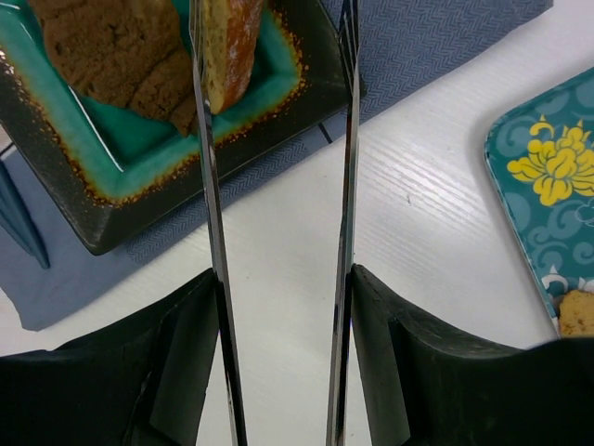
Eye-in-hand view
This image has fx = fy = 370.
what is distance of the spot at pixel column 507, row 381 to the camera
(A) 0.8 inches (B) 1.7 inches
(B) 1.7 inches

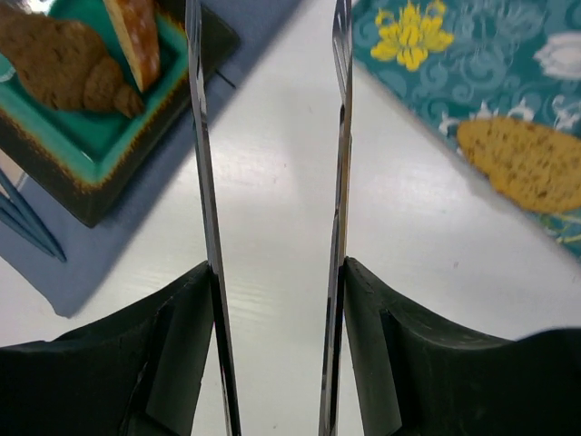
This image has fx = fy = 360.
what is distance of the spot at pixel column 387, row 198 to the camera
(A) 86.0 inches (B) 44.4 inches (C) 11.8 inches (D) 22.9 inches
(C) 11.8 inches

